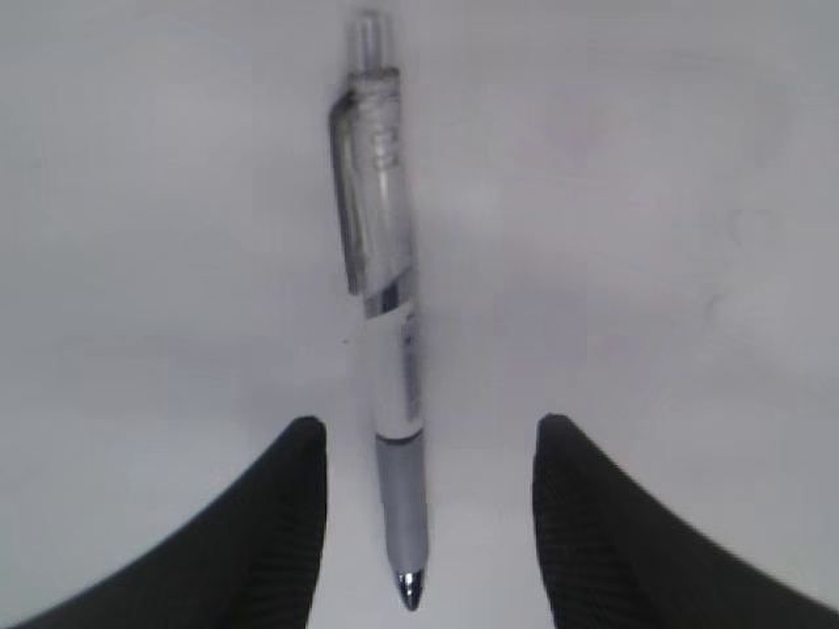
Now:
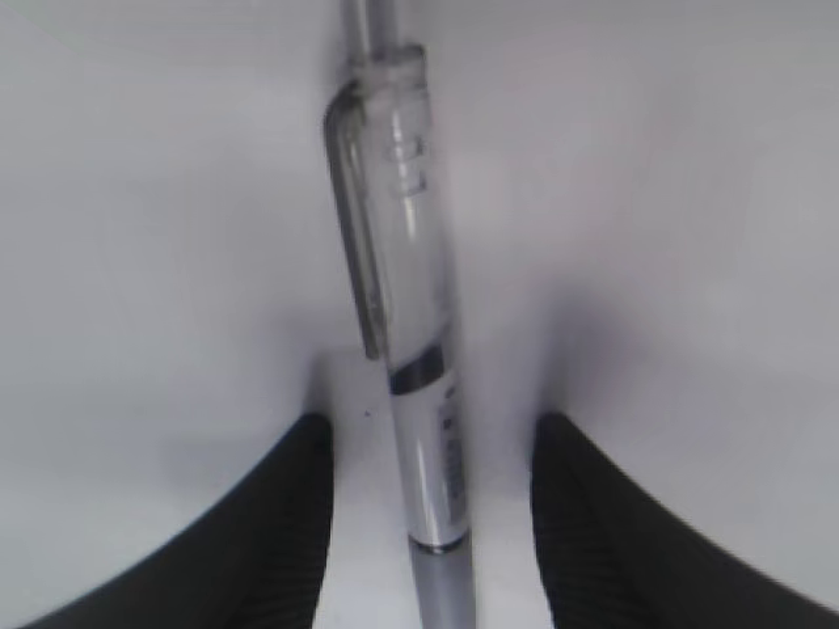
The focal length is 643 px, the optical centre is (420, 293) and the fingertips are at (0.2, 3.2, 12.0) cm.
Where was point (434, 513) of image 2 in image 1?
[394, 412]
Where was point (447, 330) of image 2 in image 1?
[409, 270]
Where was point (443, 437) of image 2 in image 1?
[404, 351]
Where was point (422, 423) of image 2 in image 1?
[388, 338]
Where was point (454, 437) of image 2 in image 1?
[412, 351]
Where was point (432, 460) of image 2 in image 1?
[393, 368]
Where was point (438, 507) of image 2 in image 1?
[397, 407]
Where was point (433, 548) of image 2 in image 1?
[392, 441]
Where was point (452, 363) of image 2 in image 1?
[414, 296]
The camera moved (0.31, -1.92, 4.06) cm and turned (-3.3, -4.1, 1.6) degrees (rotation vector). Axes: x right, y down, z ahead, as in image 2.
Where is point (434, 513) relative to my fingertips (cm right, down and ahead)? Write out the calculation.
Same point in image 1: (394, 412)
Lens distortion: small
Without the rotation = (394, 412) rotated by (3.3, 4.1, -1.6) degrees = (443, 374)
Disparity in y = 374 - 513 = -139 px
Pixels from centre = 374 - 293 = 81 px
Depth = (focal length * move down - pixels from centre * move ahead) / disparity = (643 * (-1.92) - 81 * 4.06) / (-139) = (-1234.56 - 328.86) / (-139) = -1563.42 / (-139) = 11.2 cm
Right of the camera = (x - centre x) * depth / focal length = (434 - 420) * 11.2 / 643 = 0.2 cm
Down from the camera = (y - centre y) * depth / focal length = (513 - 293) * 11.2 / 643 = 3.8 cm
Offset = (right, down, depth) - fingertips = (0.2, 3.8, 11.2) - (0.2, 3.2, 12.0) = (0.0, 0.6, -0.8) cm
Would closing now pinch that exact spot? yes
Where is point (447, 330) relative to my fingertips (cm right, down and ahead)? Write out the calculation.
Same point in image 1: (409, 270)
Lens distortion: small
Without the rotation = (409, 270) rotated by (3.3, 4.1, -1.6) degrees = (454, 232)
Disparity in y = 232 - 330 = -98 px
Pixels from centre = 232 - 293 = -61 px
Depth = (focal length * move down - pixels from centre * move ahead) / disparity = (643 * (-1.92) - (-61) * 4.06) / (-98) = (-1234.56 - (-247.66)) / (-98) = -986.9 / (-98) = 10.1 cm
Right of the camera = (x - centre x) * depth / focal length = (447 - 420) * 10.1 / 643 = 0.4 cm
Down from the camera = (y - centre y) * depth / focal length = (330 - 293) * 10.1 / 643 = 0.6 cm
Offset = (right, down, depth) - fingertips = (0.4, 0.6, 10.1) - (0.2, 3.2, 12.0) = (0.2, -2.6, -1.9) cm
Would closing now pinch that exact spot? no
